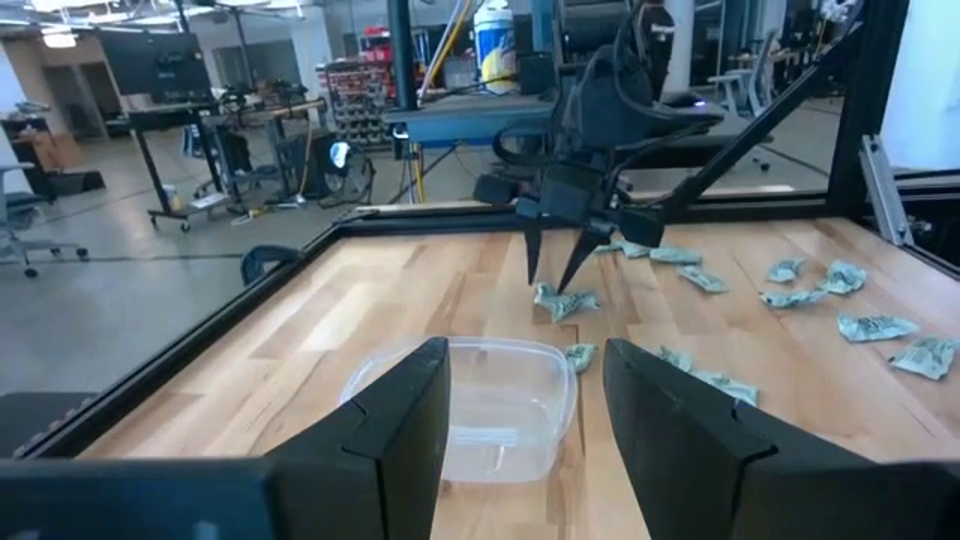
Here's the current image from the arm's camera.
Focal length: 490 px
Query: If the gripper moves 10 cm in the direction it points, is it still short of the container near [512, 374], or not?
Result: yes
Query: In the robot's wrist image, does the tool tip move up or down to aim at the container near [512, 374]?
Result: down
